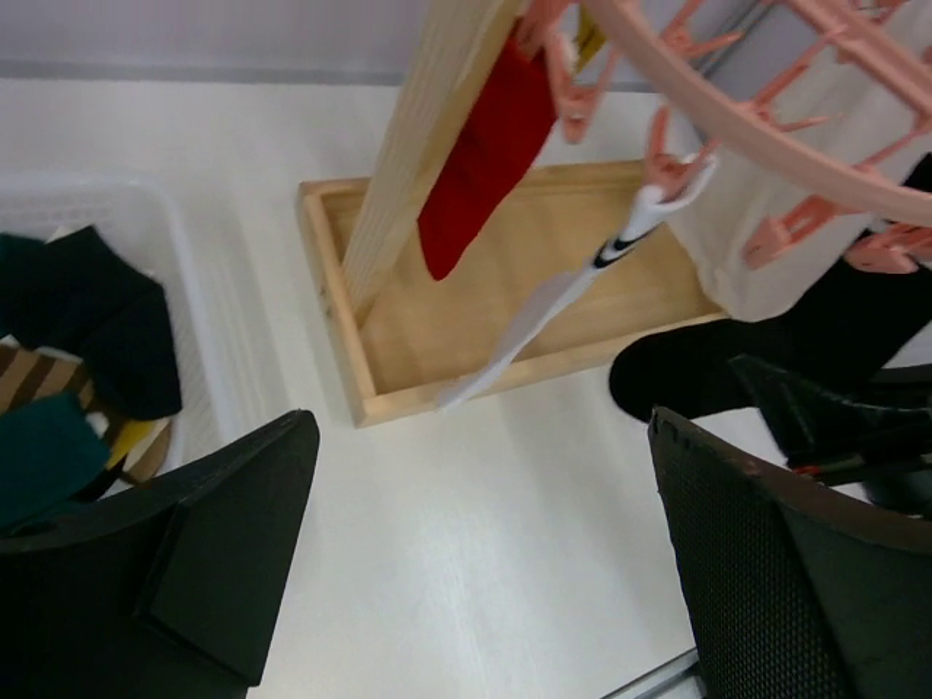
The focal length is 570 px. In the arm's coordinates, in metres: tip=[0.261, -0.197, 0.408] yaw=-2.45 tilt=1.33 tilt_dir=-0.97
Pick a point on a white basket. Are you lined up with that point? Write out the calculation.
White basket: pixel (137, 219)
Spot straight below the gripper: (315, 554)
Gap right in the image ≈ -0.176 m
Gap up in the image ≈ 0.234 m
Image right, in the arm's axes = (cos(yaw), sin(yaw)) = (cos(-2.45), sin(-2.45)) = (-0.770, -0.638)
Image up, in the arm's axes = (-sin(yaw), cos(yaw)) = (0.638, -0.770)
Move = gap right * image right + gap up * image up = -0.176 * (-0.770, -0.638) + 0.234 * (0.638, -0.770) = (0.285, -0.068) m
New position = tip + move = (0.261, -0.197) + (0.285, -0.068) = (0.546, -0.265) m
Length of the move = sqrt(0.285^2 + (-0.068)^2) = 0.293 m
Lined up (within 0.02 m)? 0.293 >= 0.02, so no
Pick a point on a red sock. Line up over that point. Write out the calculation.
Red sock: pixel (506, 130)
Spot straight below the gripper: (315, 554)
Gap right in the image ≈ 0.047 m
Gap up in the image ≈ 0.199 m
Image right, in the arm's axes = (cos(yaw), sin(yaw)) = (cos(-2.45), sin(-2.45)) = (-0.770, -0.638)
Image up, in the arm's axes = (-sin(yaw), cos(yaw)) = (0.638, -0.770)
Move = gap right * image right + gap up * image up = 0.047 * (-0.770, -0.638) + 0.199 * (0.638, -0.770) = (0.091, -0.183) m
New position = tip + move = (0.261, -0.197) + (0.091, -0.183) = (0.352, -0.380) m
Length of the move = sqrt(0.091^2 + (-0.183)^2) = 0.204 m
Lined up before the move (within 0.02 m)? 0.204 >= 0.02, so no
